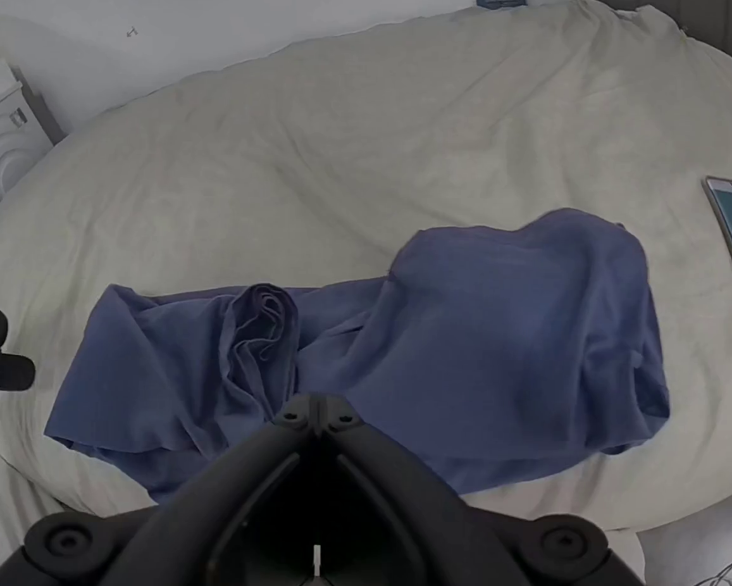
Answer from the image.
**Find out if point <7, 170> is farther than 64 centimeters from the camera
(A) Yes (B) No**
(A) Yes

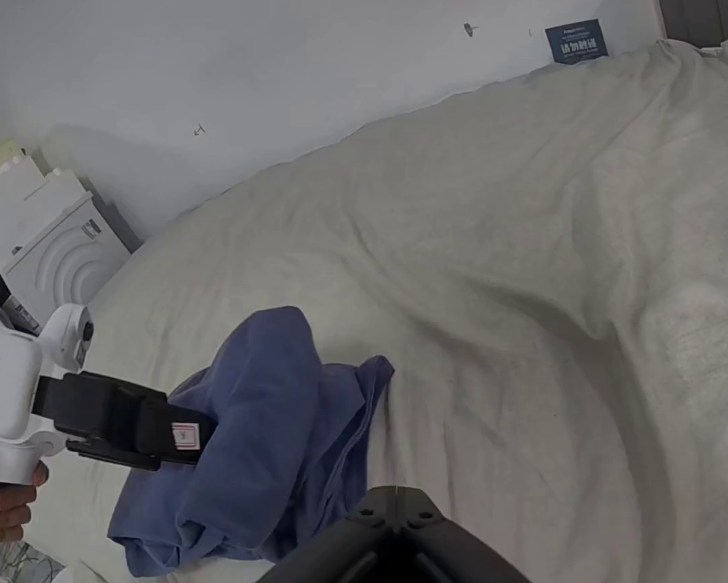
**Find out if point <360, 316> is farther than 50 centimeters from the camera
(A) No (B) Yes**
(A) No

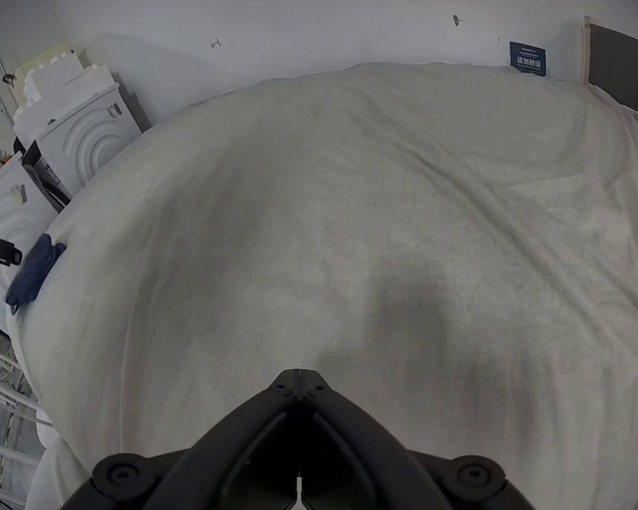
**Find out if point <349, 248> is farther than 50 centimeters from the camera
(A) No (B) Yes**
(A) No

